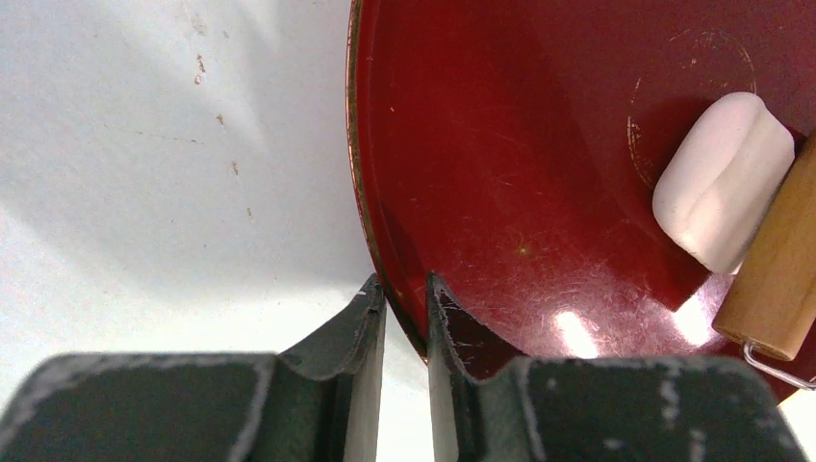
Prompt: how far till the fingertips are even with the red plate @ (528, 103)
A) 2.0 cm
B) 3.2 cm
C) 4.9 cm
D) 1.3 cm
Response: C) 4.9 cm

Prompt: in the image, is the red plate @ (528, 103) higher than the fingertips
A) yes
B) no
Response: A) yes

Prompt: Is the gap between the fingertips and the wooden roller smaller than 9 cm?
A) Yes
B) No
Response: B) No

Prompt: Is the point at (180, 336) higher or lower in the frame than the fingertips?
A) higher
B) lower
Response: B) lower

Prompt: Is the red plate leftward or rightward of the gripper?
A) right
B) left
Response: A) right

